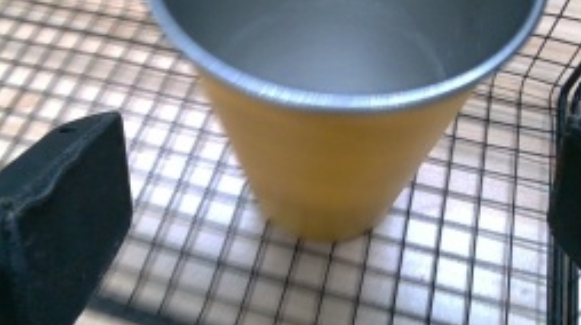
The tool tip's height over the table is 87 mm.
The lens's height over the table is 186 mm.
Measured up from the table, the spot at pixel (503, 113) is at 0 mm.
